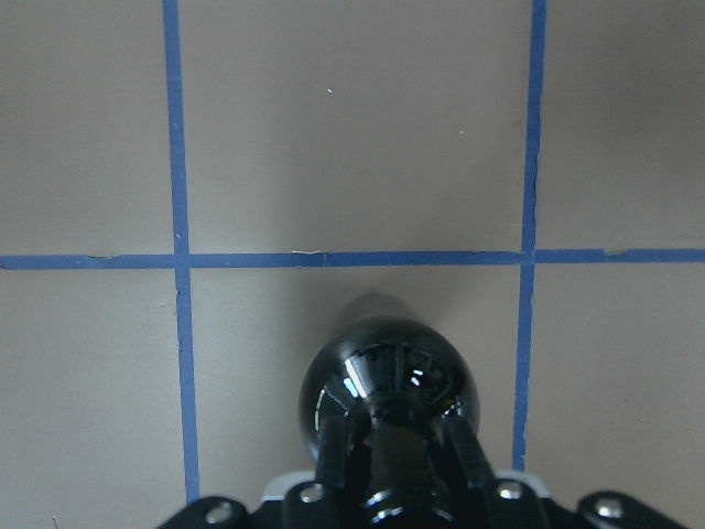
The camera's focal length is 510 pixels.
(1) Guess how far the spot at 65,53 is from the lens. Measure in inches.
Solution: 13.2 in
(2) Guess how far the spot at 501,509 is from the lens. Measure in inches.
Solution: 4.2 in
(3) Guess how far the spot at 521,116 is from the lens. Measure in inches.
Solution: 13.7 in
